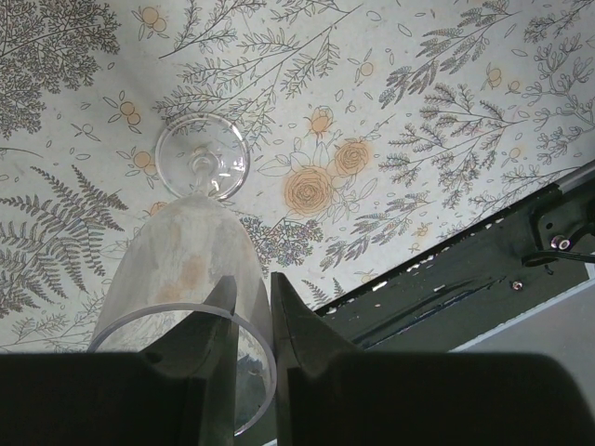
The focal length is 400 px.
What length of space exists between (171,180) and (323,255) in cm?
14.1

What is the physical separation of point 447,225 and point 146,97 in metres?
0.266

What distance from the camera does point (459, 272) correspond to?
15.02 inches

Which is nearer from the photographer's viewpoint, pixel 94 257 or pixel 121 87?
pixel 121 87

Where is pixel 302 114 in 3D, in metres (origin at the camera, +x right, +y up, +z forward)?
(0.003, 0.078, 0.291)

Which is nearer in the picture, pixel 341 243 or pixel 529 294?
pixel 341 243

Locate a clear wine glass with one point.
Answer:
(186,252)

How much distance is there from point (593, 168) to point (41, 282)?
47.2 centimetres

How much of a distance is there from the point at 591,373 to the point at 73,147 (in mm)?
586

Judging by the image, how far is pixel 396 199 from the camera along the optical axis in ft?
1.106

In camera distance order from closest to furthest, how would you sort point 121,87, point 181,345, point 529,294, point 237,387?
point 181,345 < point 237,387 < point 121,87 < point 529,294

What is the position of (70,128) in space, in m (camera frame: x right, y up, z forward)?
(-0.156, 0.065, 0.262)

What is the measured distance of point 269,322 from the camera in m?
0.113

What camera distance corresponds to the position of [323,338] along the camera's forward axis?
8.4 cm

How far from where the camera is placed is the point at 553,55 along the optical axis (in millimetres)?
312

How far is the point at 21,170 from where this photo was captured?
26.6cm

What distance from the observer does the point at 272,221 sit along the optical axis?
323 mm

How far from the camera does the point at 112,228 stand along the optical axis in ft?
0.976
